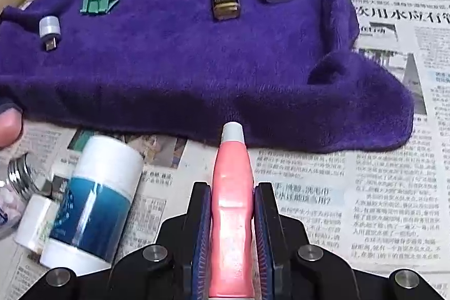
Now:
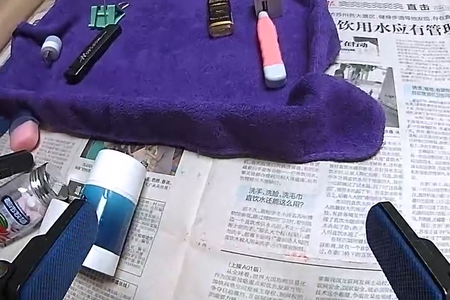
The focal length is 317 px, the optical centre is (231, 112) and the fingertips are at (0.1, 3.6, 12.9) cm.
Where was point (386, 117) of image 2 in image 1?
[414, 103]
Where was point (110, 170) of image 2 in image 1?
[100, 159]
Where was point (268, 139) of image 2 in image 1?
[287, 125]
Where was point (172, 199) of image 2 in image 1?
[174, 196]
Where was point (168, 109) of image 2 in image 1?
[170, 89]
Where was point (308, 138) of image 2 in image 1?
[334, 124]
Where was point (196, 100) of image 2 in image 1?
[204, 80]
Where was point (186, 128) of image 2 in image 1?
[191, 113]
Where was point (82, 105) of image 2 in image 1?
[70, 89]
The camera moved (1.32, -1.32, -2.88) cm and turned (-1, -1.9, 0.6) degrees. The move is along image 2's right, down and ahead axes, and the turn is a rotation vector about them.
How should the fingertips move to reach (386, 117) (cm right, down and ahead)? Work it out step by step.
In image 1: (414, 103)
Lens distortion: too large to triangulate
Depth by eye: about 20.5 cm
Right of the camera: about 10.9 cm
Down from the camera: about 0.3 cm
From the fingertips = (right, down, depth) - fingertips = (10.9, 0.3, 20.5) - (0.1, 3.6, 12.9) = (10.8, -3.3, 7.6) cm
Would the fingertips close on that exact spot? no
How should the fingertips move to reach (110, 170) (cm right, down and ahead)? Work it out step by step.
In image 1: (100, 159)
Lens distortion: too large to triangulate
Depth by eye: about 18.0 cm
Right of the camera: about -7.4 cm
Down from the camera: about 3.5 cm
From the fingertips = (right, down, depth) - fingertips = (-7.4, 3.5, 18.0) - (0.1, 3.6, 12.9) = (-7.5, -0.1, 5.1) cm
Would the fingertips close on that exact spot? no
